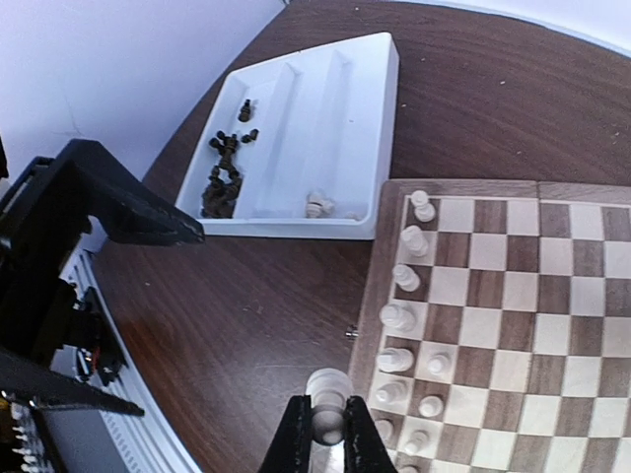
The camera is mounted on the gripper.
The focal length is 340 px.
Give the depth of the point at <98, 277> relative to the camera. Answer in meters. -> 0.532 m.
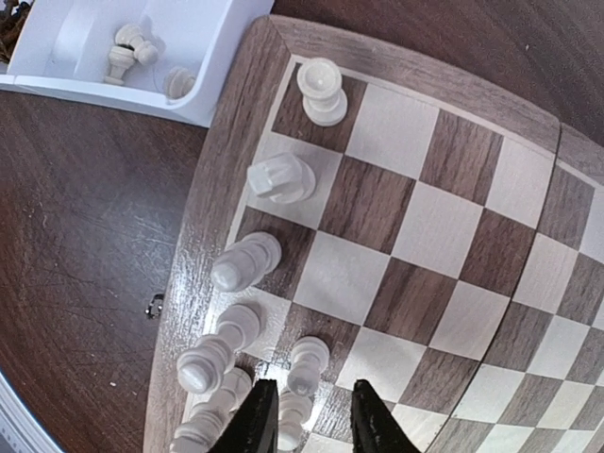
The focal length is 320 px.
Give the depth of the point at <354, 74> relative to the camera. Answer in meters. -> 0.116 m.
